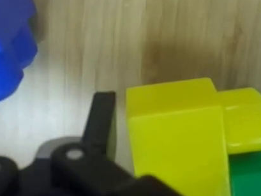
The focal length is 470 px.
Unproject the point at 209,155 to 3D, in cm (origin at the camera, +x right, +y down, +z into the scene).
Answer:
(2.8, 2.1, 16.9)

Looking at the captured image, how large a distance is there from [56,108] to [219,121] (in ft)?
0.339

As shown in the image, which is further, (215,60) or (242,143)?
(215,60)

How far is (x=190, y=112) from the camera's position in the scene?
0.163 meters

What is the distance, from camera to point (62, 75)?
0.234 metres

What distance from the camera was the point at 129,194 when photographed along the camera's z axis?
3.73 inches

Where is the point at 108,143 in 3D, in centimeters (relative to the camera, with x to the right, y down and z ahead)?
(-0.6, 1.2, 12.8)

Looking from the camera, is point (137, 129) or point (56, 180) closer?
point (56, 180)

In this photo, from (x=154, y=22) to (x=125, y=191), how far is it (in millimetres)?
138

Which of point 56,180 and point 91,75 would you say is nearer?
point 56,180

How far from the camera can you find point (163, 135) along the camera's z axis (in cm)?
16.6

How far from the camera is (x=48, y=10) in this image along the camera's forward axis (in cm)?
22.1

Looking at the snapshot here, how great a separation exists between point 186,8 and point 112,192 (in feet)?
0.461

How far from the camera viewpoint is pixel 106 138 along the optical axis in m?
0.129

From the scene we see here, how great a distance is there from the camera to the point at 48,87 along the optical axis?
23.7 centimetres

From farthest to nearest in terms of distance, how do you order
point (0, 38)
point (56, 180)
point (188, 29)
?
point (188, 29) → point (0, 38) → point (56, 180)

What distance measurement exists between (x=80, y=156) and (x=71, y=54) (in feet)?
0.394

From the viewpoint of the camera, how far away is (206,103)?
165 millimetres

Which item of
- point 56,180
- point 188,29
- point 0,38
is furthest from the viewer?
point 188,29

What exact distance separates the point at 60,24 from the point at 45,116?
0.050 meters

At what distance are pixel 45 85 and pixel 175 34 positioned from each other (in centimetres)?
7.0

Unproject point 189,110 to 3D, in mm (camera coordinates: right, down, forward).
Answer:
(20, 4, 163)

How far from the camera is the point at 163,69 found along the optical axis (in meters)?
0.232
